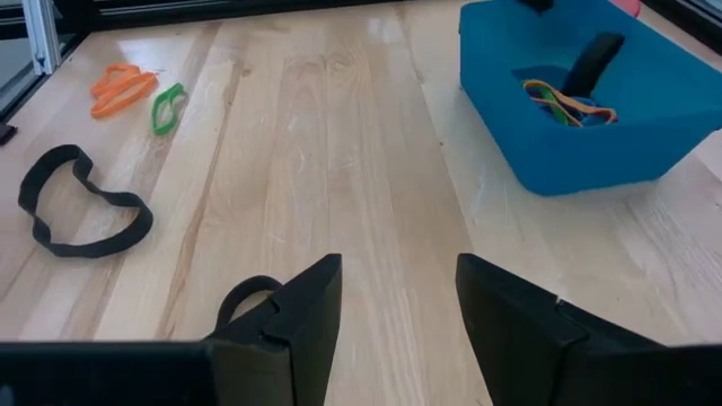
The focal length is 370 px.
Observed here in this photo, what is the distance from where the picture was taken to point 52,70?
430 mm

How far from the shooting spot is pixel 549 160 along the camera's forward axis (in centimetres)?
23.6

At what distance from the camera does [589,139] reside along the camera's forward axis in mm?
219

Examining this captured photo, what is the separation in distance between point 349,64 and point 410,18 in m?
0.13

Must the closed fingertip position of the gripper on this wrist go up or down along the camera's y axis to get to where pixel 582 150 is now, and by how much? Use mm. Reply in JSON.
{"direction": "up", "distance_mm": 52}

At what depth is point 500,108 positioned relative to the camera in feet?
0.91

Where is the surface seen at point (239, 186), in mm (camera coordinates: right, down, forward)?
(-96, -14, 287)

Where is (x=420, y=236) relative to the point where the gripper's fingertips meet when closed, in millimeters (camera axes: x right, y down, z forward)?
(28, 3, 136)

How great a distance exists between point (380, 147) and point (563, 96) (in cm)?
16.3

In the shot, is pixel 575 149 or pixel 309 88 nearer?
pixel 575 149

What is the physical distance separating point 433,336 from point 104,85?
43.0 cm

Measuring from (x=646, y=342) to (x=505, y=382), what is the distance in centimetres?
2.9

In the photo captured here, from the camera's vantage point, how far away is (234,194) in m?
0.28

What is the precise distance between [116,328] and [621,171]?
13.35 inches

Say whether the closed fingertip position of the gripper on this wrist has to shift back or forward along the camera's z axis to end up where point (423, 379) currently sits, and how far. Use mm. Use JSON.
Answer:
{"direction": "forward", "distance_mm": 79}

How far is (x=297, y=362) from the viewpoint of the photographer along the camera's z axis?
0.06 metres

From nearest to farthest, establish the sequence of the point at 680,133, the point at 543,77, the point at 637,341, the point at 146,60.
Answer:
the point at 637,341
the point at 680,133
the point at 543,77
the point at 146,60

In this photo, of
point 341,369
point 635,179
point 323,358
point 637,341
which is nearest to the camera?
point 637,341

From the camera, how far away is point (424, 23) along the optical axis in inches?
17.74

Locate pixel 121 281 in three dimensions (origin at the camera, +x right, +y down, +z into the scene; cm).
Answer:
(-15.8, 5.0, 23.7)

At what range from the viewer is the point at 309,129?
0.33m

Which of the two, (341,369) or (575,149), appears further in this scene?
(575,149)

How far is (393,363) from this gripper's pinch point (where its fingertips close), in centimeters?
10.7

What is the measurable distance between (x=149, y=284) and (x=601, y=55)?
15.04 inches

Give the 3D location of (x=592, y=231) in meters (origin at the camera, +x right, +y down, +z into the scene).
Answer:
(0.151, 0.018, 0.239)

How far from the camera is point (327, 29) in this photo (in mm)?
456

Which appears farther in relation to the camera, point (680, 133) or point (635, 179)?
point (635, 179)
